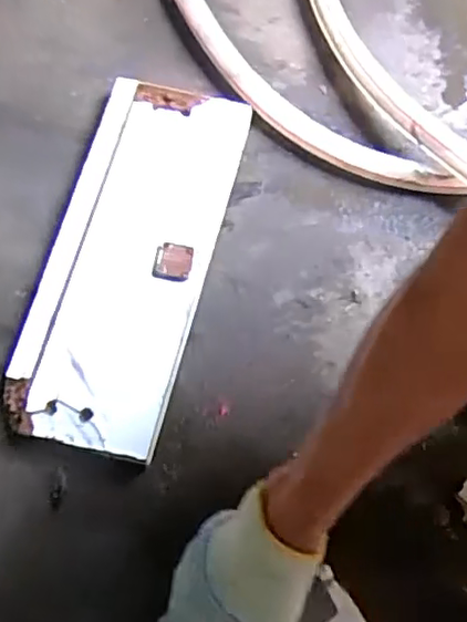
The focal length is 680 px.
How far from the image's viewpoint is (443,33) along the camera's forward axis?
2.569 feet

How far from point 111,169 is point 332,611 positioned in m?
0.47

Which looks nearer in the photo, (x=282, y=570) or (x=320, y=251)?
(x=282, y=570)

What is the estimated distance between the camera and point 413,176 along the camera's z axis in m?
0.70

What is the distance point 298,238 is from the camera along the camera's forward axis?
27.33 inches

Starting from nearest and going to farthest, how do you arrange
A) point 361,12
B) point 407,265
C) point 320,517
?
point 320,517, point 407,265, point 361,12

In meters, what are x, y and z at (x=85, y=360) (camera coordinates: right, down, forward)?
(-0.138, 0.047, 0.631)

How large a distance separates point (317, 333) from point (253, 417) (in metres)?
0.10

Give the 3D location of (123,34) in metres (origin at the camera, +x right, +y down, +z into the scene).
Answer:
(-0.126, -0.315, 0.794)

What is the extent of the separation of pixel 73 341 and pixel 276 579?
30.5 centimetres

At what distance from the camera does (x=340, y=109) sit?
74.4 centimetres

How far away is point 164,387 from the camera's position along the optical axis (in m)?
0.62

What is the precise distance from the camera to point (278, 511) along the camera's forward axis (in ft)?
1.39

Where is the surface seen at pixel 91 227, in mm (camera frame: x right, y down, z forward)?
(-140, -82, 676)

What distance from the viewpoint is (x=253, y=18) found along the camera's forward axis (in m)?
0.80

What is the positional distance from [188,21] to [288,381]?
1.481 ft

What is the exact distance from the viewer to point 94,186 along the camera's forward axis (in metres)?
0.71

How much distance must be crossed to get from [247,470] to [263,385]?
0.268 feet

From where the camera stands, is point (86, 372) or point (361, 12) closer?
point (86, 372)

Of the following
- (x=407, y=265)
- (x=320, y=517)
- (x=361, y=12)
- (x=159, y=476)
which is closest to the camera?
(x=320, y=517)

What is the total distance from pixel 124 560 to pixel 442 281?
0.39 metres

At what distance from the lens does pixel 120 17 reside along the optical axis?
799 millimetres

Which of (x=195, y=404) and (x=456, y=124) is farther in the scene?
(x=456, y=124)
